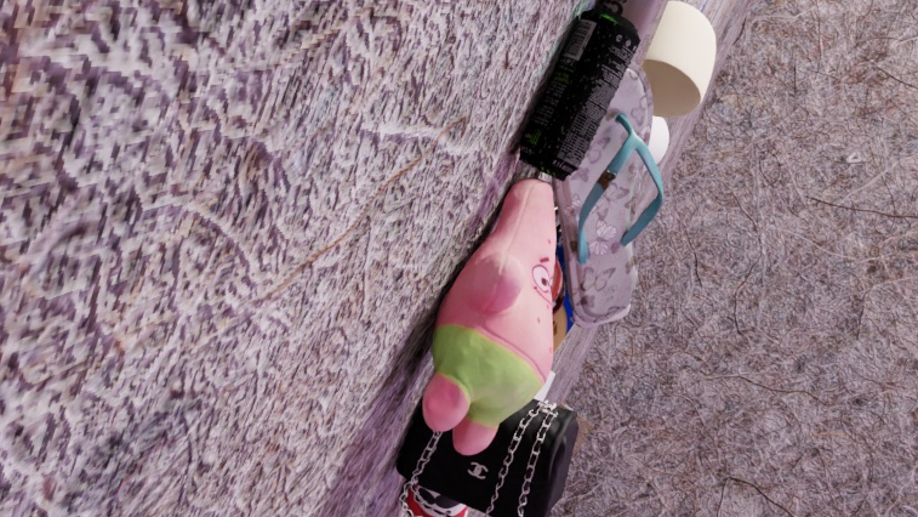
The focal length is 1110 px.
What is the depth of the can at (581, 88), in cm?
89.3
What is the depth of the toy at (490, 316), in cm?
91.6
